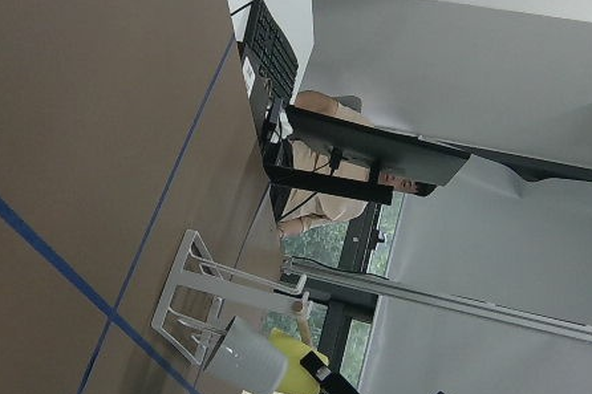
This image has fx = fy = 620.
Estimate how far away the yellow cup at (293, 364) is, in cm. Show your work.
True size ≈ 6.7 cm
Edges: (285, 392), (301, 342)
Size in the image = √((301 - 285)² + (392 - 342)²) = 52 px
Distance = focal length × true size / size in the image = 620 × 6.7 / 52 = 79.9 cm
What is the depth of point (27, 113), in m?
0.433
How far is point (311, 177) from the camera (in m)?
1.295
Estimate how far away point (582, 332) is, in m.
1.315
